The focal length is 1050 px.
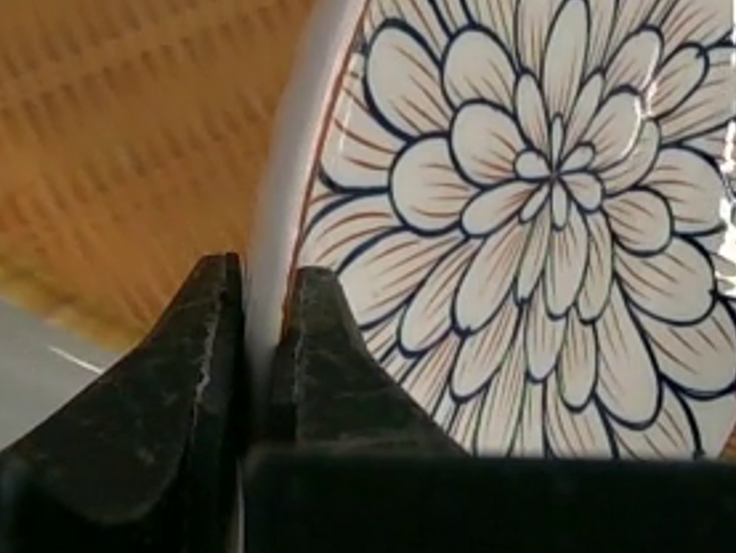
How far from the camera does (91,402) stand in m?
0.09

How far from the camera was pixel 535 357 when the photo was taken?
0.643 feet

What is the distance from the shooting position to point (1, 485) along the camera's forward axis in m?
0.04

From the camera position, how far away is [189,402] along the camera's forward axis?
0.307 ft

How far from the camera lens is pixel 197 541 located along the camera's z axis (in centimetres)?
8.4

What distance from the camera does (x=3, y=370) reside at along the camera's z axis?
0.31 m

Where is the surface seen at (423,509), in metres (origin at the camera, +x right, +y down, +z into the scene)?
(0.002, 0.007, 0.034)

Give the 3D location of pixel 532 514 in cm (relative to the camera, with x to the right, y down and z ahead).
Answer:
(0.5, 0.8, 3.5)

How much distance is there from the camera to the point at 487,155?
17.7 centimetres

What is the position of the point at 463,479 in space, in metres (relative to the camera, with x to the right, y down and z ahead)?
(0.003, 0.007, 0.035)

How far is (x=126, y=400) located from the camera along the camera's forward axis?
9.4 cm

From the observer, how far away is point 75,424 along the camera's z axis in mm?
88
